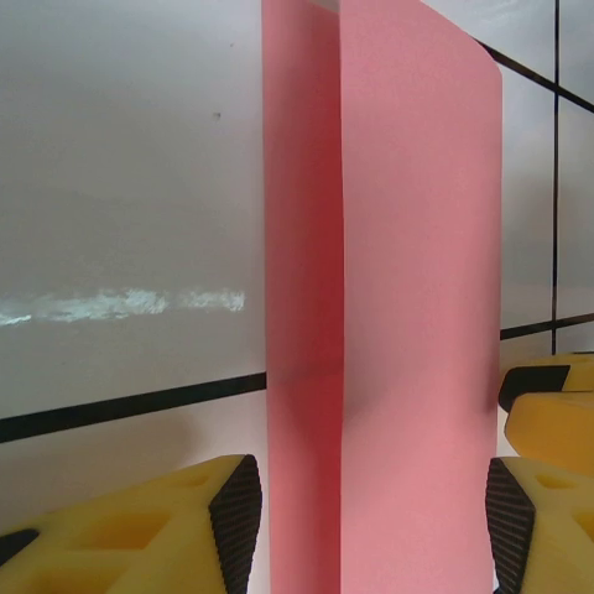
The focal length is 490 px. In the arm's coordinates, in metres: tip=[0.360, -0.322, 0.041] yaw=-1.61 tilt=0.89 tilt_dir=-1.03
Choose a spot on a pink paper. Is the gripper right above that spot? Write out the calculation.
Pink paper: at (420, 83)
Where the gripper would land: (279, 443)
Error right in the picture ~ 0.046 m
Error up in the picture ~ 0.096 m
Picture right, in the arm's axes = (cos(yaw), sin(yaw)) = (cos(-1.61), sin(-1.61)) = (-0.039, -0.999)
Picture up, in the arm's axes = (-sin(yaw), cos(yaw)) = (0.999, -0.039)
Move = error right * picture right + error up * picture up = 0.046 * (-0.039, -0.999) + 0.096 * (0.999, -0.039) = (0.094, -0.050) m
Target = tip + move = (0.360, -0.322) + (0.094, -0.050) = (0.454, -0.372) m
Distance to move = sqrt(0.094**2 + (-0.050)**2) = 0.106 m
Lined up (within 0.02 m)? 0.106 >= 0.02, so no
